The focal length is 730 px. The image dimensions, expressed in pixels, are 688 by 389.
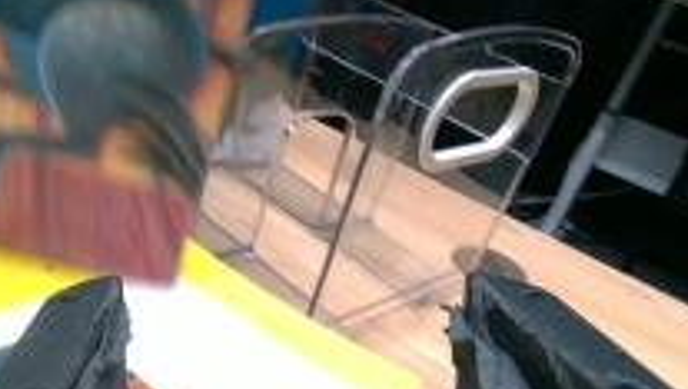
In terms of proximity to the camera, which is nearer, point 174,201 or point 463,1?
point 174,201

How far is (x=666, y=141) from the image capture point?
1.914m

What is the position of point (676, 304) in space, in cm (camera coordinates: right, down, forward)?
(20.7, 7.1, 48.6)

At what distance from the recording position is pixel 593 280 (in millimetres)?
482

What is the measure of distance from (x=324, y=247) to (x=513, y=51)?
160 millimetres

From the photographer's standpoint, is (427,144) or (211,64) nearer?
(211,64)

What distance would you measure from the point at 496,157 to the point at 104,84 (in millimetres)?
197

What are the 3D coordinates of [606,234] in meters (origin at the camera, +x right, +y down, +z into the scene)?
(0.721, 0.119, 2.145)

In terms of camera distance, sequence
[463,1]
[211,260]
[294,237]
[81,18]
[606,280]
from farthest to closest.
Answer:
[463,1]
[606,280]
[294,237]
[211,260]
[81,18]

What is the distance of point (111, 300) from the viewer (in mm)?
90

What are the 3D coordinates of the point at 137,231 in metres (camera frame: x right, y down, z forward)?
(-0.067, 0.012, 0.230)

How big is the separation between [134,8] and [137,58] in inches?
0.55

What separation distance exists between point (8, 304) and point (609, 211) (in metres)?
2.074

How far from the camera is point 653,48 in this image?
1831 mm

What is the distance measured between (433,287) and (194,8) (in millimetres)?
243

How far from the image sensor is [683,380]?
15.92 inches

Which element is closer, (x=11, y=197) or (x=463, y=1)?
(x=11, y=197)

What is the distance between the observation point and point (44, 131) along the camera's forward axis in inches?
8.69

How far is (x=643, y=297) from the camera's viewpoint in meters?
0.481

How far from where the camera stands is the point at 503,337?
0.298 ft

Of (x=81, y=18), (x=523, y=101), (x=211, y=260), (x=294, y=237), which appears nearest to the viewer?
(x=81, y=18)

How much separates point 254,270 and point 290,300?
0.027 meters

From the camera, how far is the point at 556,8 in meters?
1.760
